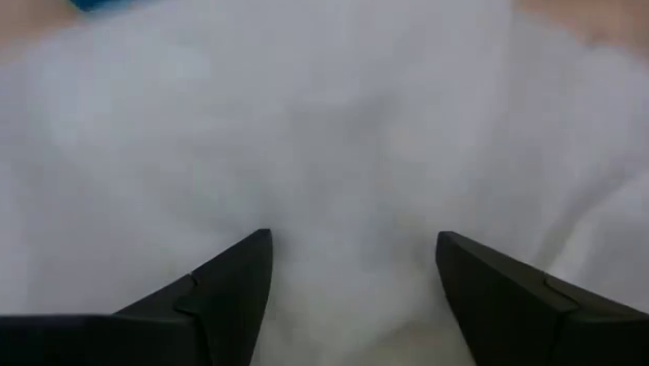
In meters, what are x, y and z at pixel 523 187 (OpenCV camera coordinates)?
(0.072, 0.002, 0.120)

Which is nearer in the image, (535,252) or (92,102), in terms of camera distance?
(535,252)

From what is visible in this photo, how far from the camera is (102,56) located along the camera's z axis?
145 millimetres

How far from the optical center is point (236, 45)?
0.14 meters

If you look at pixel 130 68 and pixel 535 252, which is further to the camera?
pixel 130 68

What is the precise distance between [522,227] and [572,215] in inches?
0.72

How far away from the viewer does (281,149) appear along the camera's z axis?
13.0 cm

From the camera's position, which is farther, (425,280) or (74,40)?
(74,40)

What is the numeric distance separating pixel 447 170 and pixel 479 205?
17mm

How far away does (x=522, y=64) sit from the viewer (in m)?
0.13

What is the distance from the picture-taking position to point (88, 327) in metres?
0.04

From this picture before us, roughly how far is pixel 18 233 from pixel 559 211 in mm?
201

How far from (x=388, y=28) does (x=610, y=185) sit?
0.10 metres

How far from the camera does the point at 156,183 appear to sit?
13.0 cm

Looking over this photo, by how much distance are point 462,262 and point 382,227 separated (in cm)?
3.6

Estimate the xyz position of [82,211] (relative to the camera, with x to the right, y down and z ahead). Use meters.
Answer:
(-0.093, 0.011, 0.129)

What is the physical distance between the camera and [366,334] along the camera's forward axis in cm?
11.2

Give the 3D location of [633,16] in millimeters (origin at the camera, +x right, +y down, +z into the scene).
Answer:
(124, -67, 133)

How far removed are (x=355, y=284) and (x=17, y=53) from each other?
17.5 centimetres

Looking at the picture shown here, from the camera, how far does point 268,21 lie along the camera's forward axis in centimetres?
14.4

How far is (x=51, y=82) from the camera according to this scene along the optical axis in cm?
14.4
